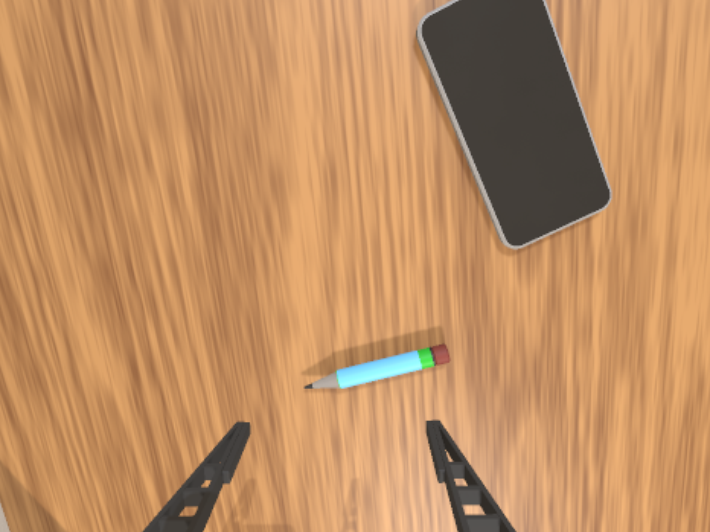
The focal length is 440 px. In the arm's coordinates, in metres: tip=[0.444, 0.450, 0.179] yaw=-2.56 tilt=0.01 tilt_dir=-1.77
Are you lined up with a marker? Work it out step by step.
Marker: at (384, 368)
Going straight down, the gripper lands at: (346, 312)
Offset right in the picture ≈ 0.024 m
Offset up in the picture ≈ -0.035 m
Picture right, in the arm's axes = (cos(yaw), sin(yaw)) = (cos(-2.56), sin(-2.56)) = (-0.836, -0.549)
Picture up, in the arm's axes = (-sin(yaw), cos(yaw)) = (0.549, -0.836)
Move = offset right × picture right + offset up × picture up = 0.024 × (-0.836, -0.549) + (-0.035) × (0.549, -0.836) = (-0.039, 0.016) m
Goal = tip + move = (0.444, 0.450) + (-0.039, 0.016) = (0.405, 0.466) m
Length of the move = √((-0.039)² + 0.016²) = 0.042 m
Lined up (within 0.02 m)? 0.042 ≥ 0.02, so no
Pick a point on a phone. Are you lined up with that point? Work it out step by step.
Phone: at (515, 107)
Going straight down, the gripper lands at: (346, 312)
Offset right in the picture ≈ 0.101 m
Offset up in the picture ≈ 0.125 m
Picture right, in the arm's axes = (cos(yaw), sin(yaw)) = (cos(-2.56), sin(-2.56)) = (-0.836, -0.549)
Picture up, in the arm's axes = (-sin(yaw), cos(yaw)) = (0.549, -0.836)
Move = offset right × picture right + offset up × picture up = 0.101 × (-0.836, -0.549) + 0.125 × (0.549, -0.836) = (-0.016, -0.160) m
Goal = tip + move = (0.444, 0.450) + (-0.016, -0.160) = (0.428, 0.290) m
Length of the move = √((-0.016)² + (-0.160)²) = 0.161 m
Lined up (within 0.02 m)? 0.161 ≥ 0.02, so no
